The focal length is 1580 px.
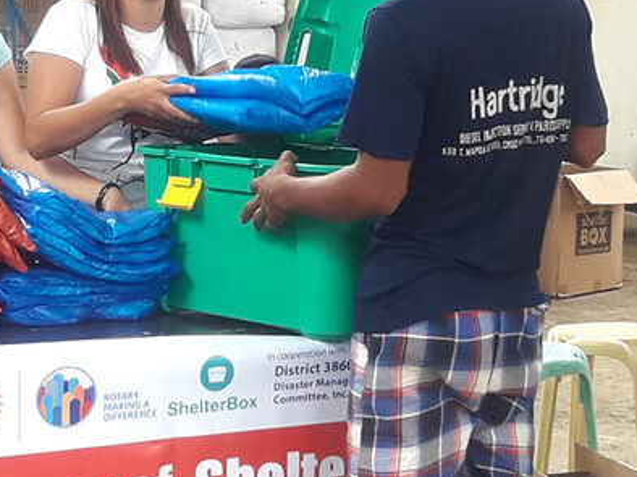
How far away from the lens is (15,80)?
3199 mm

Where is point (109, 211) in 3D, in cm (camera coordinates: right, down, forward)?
(-39, -5, 291)

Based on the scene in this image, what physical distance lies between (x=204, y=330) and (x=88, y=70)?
2.23 ft

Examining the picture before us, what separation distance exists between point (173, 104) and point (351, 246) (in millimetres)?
412

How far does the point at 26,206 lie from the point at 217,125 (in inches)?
14.0

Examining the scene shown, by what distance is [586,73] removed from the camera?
2.50 metres

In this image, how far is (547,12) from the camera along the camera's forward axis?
93.5 inches

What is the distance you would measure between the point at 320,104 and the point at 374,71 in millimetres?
391

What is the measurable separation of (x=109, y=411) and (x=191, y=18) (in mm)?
1104

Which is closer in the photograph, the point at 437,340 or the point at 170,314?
the point at 437,340

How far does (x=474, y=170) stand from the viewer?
2365 mm

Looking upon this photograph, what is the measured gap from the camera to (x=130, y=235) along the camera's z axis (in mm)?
2729

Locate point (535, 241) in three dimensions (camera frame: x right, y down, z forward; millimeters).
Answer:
(334, 4, 2477)

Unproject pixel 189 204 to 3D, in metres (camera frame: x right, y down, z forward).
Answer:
(-0.22, -0.06, 2.74)

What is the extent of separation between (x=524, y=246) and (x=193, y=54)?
3.60 ft

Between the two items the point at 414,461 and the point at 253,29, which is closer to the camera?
the point at 414,461

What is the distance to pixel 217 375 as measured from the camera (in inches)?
105

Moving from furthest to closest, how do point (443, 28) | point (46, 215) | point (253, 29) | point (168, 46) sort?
1. point (253, 29)
2. point (168, 46)
3. point (46, 215)
4. point (443, 28)

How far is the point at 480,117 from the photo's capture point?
2.33 meters

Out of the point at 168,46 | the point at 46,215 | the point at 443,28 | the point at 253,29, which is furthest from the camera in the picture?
the point at 253,29

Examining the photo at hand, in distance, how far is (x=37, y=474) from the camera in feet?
8.35

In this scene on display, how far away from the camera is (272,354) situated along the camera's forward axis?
268 cm

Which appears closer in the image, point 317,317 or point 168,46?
point 317,317
